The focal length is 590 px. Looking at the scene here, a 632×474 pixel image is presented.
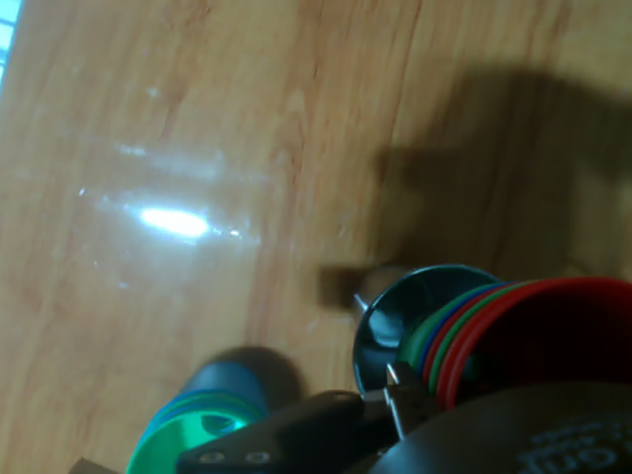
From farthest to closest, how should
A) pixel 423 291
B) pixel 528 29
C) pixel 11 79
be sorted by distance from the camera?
pixel 528 29, pixel 11 79, pixel 423 291

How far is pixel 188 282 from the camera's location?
410 millimetres

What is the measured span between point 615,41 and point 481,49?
0.099 metres

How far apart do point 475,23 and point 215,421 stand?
1.031 ft

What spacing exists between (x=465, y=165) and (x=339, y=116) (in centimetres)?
9.6

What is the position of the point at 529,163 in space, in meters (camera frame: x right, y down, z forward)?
(0.153, -0.052, 0.426)

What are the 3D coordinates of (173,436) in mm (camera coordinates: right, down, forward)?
(-71, 99, 298)

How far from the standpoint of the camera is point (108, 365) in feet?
1.341

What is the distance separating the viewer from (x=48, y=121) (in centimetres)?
39.7

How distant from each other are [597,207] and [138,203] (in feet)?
1.067

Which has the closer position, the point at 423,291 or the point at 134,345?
the point at 423,291

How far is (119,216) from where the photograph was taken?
404mm

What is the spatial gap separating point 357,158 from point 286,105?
0.061 metres

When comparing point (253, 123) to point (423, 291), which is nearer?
point (423, 291)

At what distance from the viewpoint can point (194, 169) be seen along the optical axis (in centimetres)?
40.6

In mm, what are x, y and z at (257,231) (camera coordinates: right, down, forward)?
(-41, -4, 412)

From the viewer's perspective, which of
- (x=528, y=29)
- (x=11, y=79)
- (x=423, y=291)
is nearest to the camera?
(x=423, y=291)

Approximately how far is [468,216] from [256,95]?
0.171 meters

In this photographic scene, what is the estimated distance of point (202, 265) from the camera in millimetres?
410

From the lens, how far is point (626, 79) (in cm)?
42.9

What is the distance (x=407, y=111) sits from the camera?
0.417 meters

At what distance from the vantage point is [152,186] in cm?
40.5
